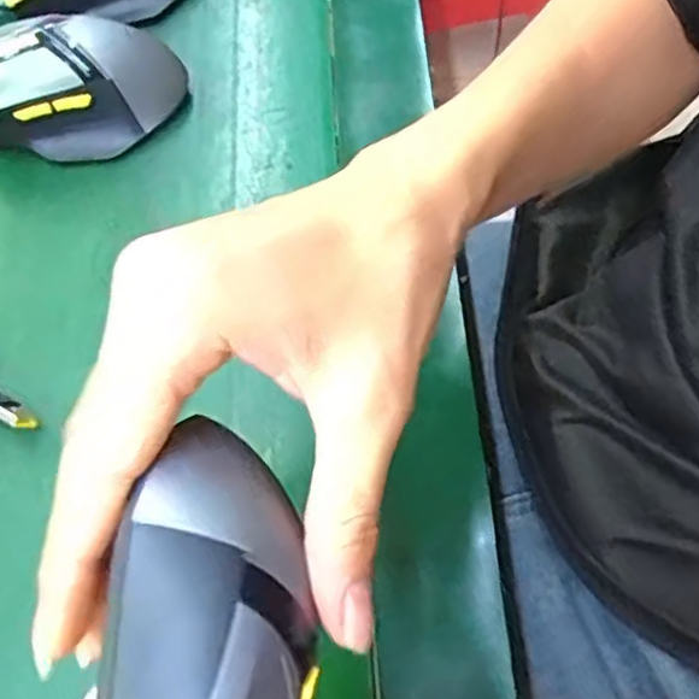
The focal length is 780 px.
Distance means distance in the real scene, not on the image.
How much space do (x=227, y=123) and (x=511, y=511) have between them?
0.252 m

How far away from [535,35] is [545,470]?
18.8 centimetres

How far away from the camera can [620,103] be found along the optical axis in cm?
31.3

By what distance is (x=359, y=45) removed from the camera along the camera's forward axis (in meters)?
0.431

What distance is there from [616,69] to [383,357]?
0.601ft

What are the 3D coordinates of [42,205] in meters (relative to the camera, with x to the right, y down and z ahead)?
(-0.148, -0.070, 0.396)

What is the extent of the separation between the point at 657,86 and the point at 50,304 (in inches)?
11.33

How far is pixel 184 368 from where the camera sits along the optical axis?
0.185 m

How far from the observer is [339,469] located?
19.6 cm

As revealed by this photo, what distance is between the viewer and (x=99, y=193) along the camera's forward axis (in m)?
0.396

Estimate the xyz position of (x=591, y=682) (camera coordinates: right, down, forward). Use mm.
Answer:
(113, 155, 356)

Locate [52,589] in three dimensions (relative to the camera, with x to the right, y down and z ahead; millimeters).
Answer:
(-67, 55, 186)

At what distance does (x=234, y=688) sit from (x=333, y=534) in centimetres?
4.2

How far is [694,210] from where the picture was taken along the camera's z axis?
0.340 m

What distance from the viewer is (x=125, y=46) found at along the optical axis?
40.0 cm

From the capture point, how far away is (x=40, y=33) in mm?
389

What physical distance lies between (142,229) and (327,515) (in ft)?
0.771

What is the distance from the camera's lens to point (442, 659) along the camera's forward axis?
0.282 meters
